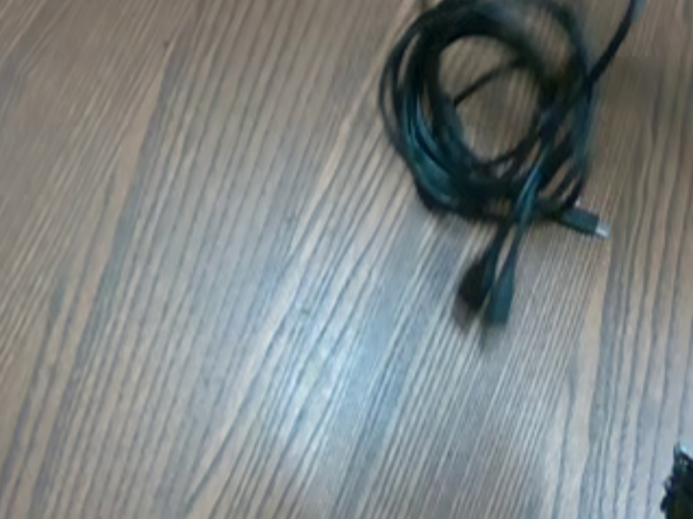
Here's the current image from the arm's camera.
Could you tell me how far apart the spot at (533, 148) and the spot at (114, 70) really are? 26.0 cm
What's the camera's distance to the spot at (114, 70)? 43.6 cm
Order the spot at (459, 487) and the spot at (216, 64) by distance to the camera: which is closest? the spot at (459, 487)
